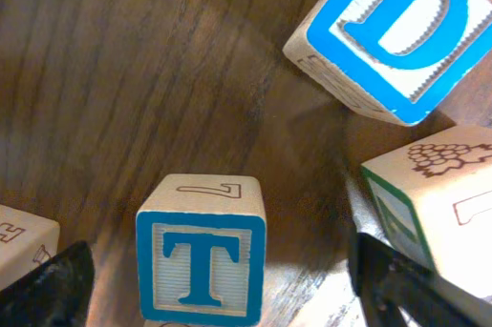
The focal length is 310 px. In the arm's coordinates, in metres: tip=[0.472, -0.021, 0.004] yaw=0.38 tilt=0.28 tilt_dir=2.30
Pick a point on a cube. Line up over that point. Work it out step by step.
Cube: at (447, 182)
Going straight down, the gripper lands at: (216, 267)
Gap right in the image ≈ 0.050 m
Gap up in the image ≈ 0.035 m
Image right, in the arm's axes = (cos(yaw), sin(yaw)) = (cos(0.38), sin(0.38)) = (0.929, 0.371)
Image up, in the arm's axes = (-sin(yaw), cos(yaw)) = (-0.371, 0.929)
Move = gap right × image right + gap up × image up = 0.050 × (0.929, 0.371) + 0.035 × (-0.371, 0.929) = (0.033, 0.051) m
Target = tip + move = (0.472, -0.021) + (0.033, 0.051) = (0.505, 0.030) m
Distance to move = √(0.033² + 0.051²) = 0.061 m
Lined up to begin with (within 0.02 m)? 0.061 ≥ 0.02, so no
